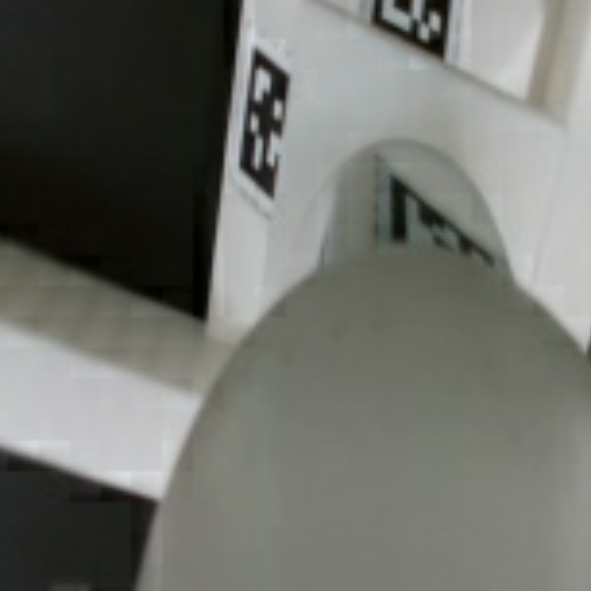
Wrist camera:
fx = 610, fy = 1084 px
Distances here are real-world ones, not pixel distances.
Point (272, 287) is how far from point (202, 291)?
7.1 cm

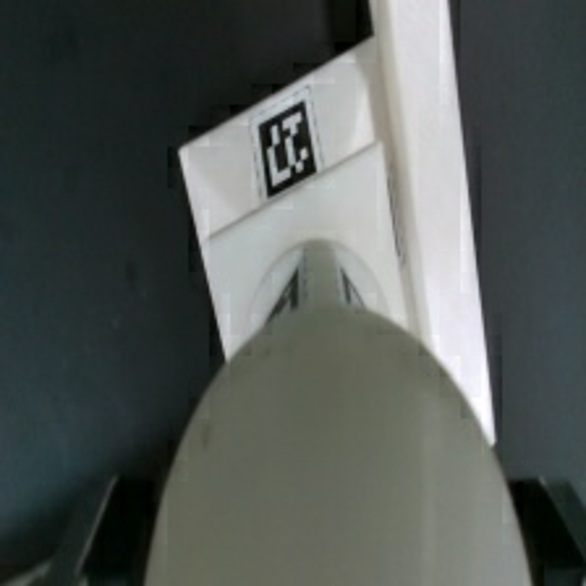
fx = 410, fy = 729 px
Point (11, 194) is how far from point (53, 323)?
3.6 cm

